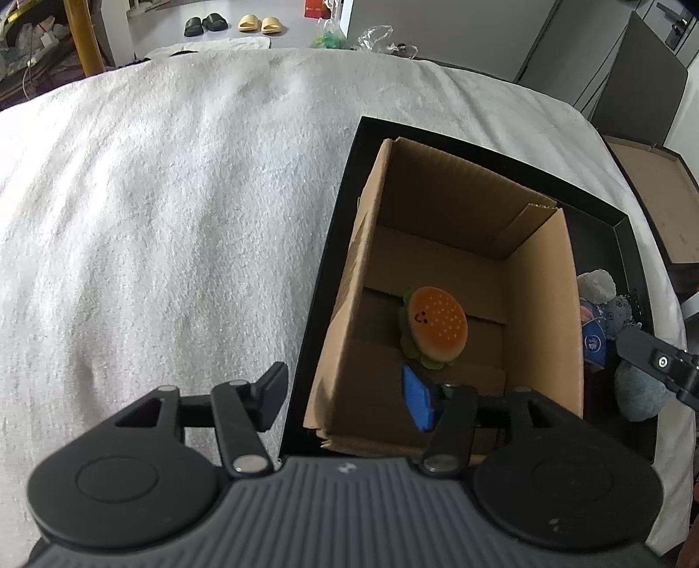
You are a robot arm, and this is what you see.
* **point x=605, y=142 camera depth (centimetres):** 46.6
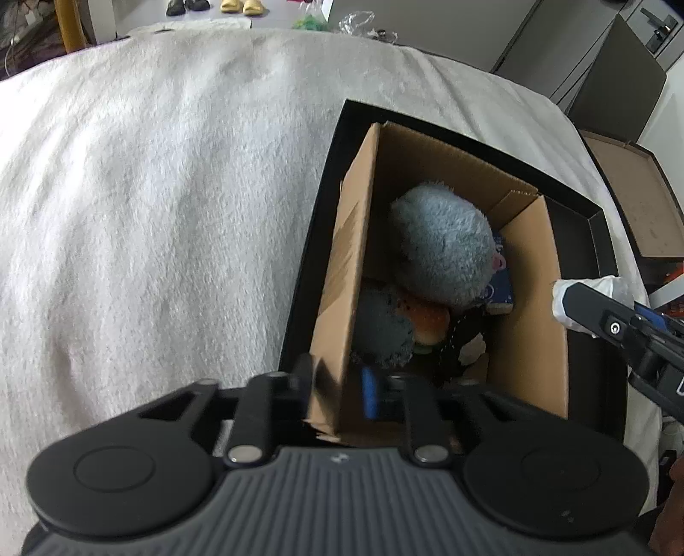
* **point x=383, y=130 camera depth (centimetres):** 19.7
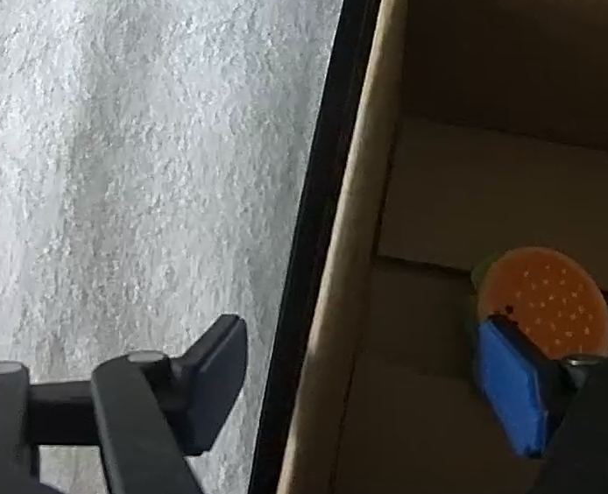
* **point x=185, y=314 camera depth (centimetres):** 26.0
